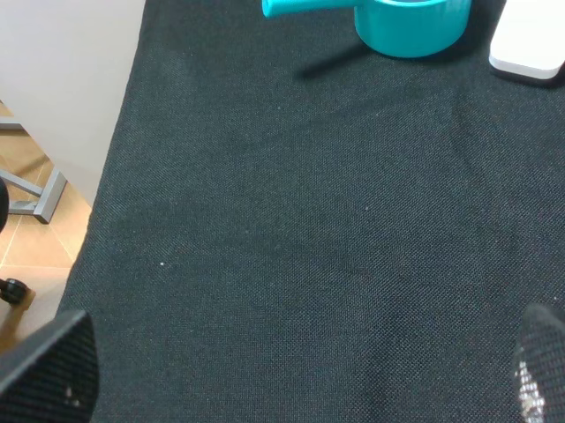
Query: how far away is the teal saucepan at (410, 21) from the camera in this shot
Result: 41 centimetres
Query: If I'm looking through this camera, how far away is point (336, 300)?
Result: 35 centimetres
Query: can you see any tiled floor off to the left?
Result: yes, a bit of it
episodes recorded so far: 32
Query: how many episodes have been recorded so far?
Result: 32 episodes have been recorded so far.
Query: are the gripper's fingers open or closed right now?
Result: the gripper is open, with its fingers spread wide apart.
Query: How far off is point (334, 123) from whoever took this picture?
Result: 43 centimetres
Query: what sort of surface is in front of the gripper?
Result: it's a flat surface covered in dark, woven-looking fabric.
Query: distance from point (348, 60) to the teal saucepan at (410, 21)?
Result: 6 centimetres
